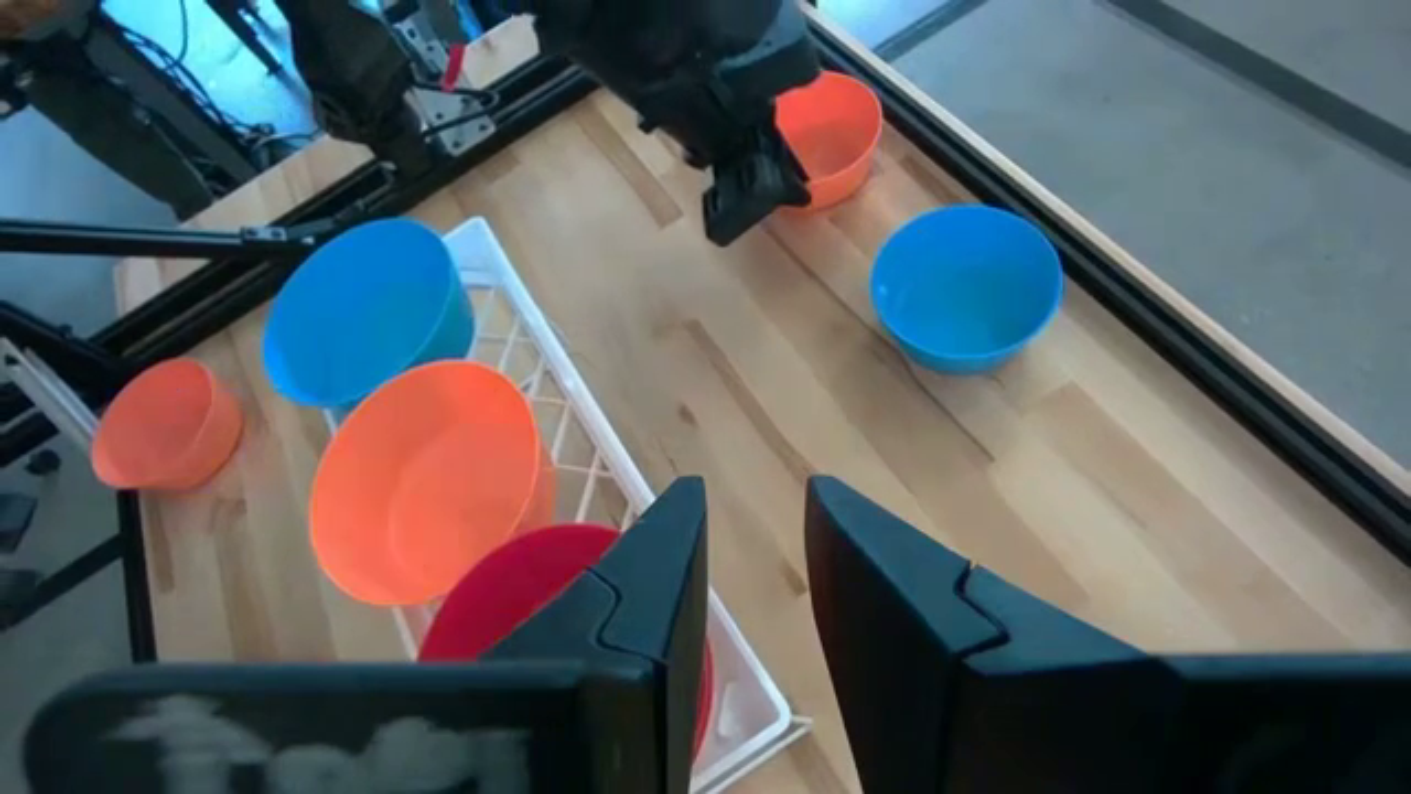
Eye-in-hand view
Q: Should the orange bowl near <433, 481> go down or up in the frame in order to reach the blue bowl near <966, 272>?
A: up
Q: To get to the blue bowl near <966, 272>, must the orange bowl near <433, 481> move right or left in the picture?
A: right
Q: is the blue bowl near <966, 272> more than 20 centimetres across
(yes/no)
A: no
